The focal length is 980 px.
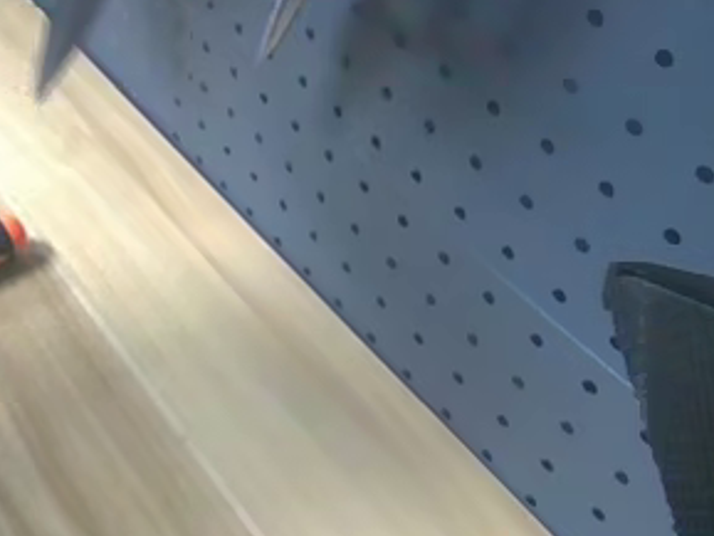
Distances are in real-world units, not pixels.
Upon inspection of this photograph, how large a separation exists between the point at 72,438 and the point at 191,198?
0.505ft

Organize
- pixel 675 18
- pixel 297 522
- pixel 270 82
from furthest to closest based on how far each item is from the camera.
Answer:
pixel 270 82, pixel 297 522, pixel 675 18

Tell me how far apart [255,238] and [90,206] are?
8.4 cm

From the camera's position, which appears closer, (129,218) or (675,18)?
(675,18)

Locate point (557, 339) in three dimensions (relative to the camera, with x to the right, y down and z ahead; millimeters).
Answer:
(67, 24, 355)

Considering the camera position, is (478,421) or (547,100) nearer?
(547,100)

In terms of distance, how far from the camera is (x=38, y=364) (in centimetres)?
39.8

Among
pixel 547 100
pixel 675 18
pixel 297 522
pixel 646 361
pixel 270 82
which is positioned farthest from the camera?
pixel 270 82

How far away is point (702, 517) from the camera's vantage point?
3.74 inches

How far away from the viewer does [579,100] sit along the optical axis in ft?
1.013

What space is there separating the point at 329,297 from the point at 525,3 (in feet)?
0.587

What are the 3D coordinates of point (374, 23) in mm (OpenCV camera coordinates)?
(6, -90, 361)

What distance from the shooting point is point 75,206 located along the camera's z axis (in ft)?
1.546

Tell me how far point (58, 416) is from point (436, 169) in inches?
6.94

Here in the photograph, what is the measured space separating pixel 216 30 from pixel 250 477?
0.668 ft

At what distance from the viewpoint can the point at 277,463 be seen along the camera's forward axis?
38.7 centimetres

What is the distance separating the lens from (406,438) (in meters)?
0.409

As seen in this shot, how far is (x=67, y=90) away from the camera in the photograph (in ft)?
1.771

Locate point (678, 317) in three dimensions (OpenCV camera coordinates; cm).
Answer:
(2.9, 0.4, 9.7)

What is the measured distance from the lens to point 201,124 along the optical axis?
0.485 metres

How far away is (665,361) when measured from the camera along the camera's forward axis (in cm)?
10.1

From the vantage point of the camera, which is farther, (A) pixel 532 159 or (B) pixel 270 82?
(B) pixel 270 82

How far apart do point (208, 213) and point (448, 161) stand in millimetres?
161
